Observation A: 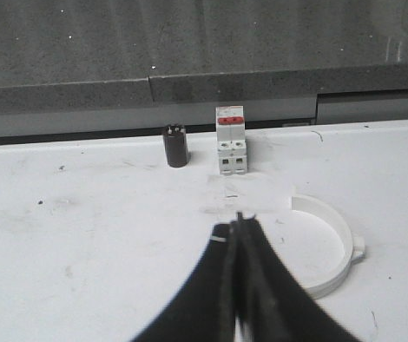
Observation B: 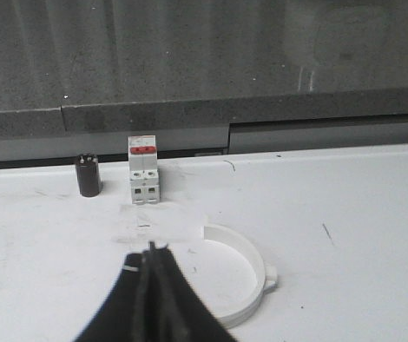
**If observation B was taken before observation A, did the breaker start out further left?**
yes

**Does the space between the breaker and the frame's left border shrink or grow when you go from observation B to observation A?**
grow

